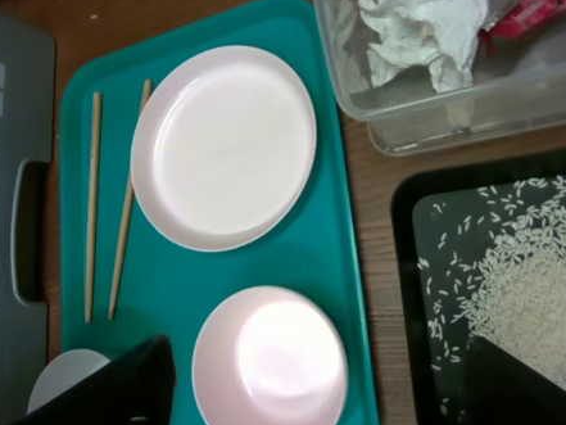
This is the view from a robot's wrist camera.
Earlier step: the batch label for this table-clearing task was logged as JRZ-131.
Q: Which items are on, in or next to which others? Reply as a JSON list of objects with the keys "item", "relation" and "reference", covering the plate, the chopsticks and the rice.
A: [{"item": "plate", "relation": "on", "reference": "teal tray"}, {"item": "chopsticks", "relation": "next to", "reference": "plate"}, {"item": "rice", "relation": "in", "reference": "black tray"}]
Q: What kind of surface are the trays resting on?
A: A brown wooden surface
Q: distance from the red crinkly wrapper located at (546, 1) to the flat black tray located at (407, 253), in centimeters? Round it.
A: 20 centimeters.
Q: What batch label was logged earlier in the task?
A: The batch label logged earlier was JRZ-131.
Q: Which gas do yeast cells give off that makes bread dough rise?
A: Yeast cells give off carbon dioxide, which makes bread dough rise.
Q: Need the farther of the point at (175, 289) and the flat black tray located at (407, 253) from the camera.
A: The point at (175, 289).
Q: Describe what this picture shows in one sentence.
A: A teal tray holding a pale plate, a pale bowl and two wooden chopsticks sits on a wooden surface, beside a black tray of white rice grains and a clear plastic container with crumpled waste in it.
